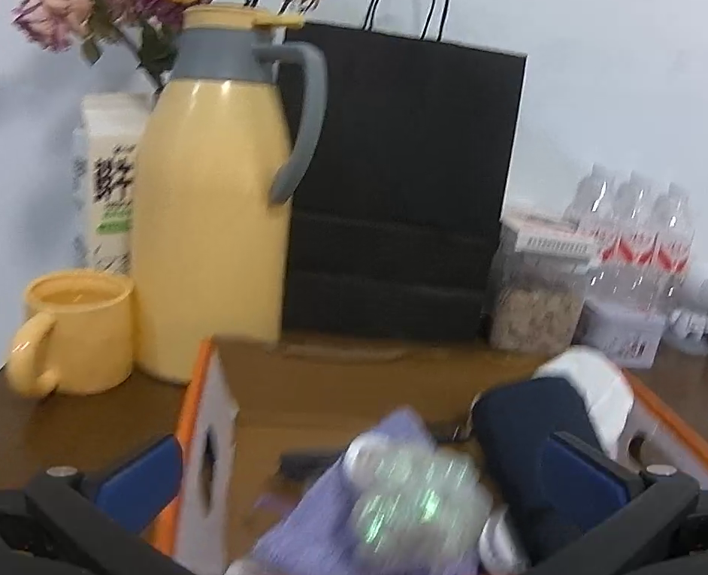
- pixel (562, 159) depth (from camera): 26.9in.
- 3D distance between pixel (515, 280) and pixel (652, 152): 12.0in.
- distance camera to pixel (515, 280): 23.8in.
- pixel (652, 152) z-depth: 26.9in.
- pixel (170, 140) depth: 16.2in.
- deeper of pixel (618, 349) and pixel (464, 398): Pixel (618, 349).
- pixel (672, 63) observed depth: 25.3in.
